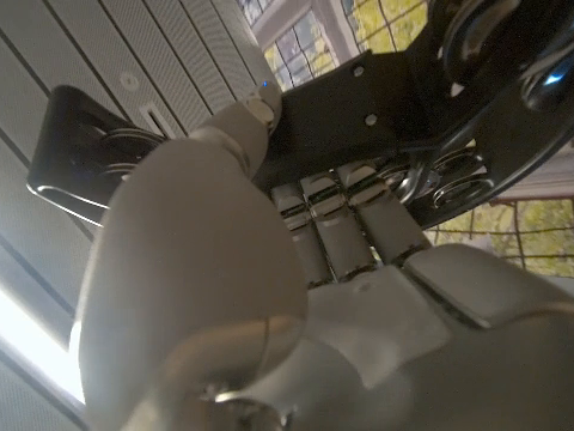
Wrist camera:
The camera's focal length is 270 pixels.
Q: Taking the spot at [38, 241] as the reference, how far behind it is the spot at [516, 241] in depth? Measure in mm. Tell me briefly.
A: It's 147 mm deeper.
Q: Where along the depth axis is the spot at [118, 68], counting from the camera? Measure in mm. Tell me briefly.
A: 560 mm.
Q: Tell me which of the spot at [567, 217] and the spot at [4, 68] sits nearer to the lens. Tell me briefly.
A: the spot at [4, 68]
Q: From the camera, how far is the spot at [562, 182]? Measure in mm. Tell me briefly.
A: 512 mm, roughly.
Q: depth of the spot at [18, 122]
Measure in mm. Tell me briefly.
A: I'd say 451 mm.
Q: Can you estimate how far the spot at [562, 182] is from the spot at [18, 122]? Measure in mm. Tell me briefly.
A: About 982 mm, straight-line.
